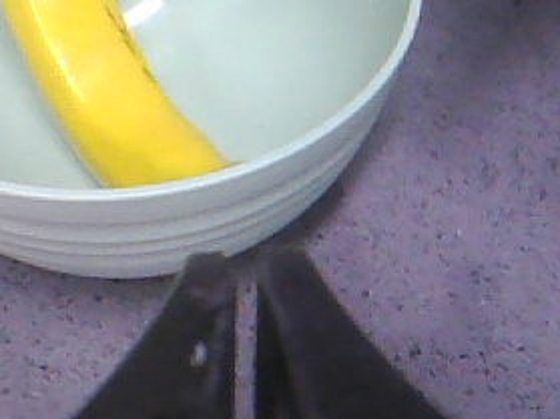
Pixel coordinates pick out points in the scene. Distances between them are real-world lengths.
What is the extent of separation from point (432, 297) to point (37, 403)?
13.6 centimetres

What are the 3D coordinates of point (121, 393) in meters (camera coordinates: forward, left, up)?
(0.081, 0.013, -0.015)

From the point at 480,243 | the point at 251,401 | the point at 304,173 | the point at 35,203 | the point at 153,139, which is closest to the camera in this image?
the point at 251,401

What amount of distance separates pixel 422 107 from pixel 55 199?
0.199 meters

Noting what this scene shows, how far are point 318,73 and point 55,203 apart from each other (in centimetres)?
14.9

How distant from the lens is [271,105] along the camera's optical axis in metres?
0.378

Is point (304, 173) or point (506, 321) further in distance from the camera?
point (506, 321)

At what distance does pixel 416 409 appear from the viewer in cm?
8.0

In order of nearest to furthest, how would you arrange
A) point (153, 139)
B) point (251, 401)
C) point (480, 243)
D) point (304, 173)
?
point (251, 401) → point (304, 173) → point (153, 139) → point (480, 243)

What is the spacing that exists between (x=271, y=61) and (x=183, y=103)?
0.127ft

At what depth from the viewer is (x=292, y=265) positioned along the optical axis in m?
0.109

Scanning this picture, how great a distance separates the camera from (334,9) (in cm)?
36.9

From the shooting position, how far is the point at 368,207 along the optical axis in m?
0.374

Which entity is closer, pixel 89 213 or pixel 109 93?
pixel 89 213

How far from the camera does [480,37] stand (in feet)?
1.432

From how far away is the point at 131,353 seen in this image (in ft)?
0.293

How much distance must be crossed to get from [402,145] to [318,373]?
31.4 centimetres

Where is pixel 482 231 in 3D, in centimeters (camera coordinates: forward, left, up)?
(37.1, -7.4, -0.8)

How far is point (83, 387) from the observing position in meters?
0.322

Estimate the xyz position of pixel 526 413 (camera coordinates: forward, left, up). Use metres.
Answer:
(0.327, -0.077, -0.063)

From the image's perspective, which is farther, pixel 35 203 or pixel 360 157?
pixel 360 157

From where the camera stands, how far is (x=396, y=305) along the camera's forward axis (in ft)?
1.144

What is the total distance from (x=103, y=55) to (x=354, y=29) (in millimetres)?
93
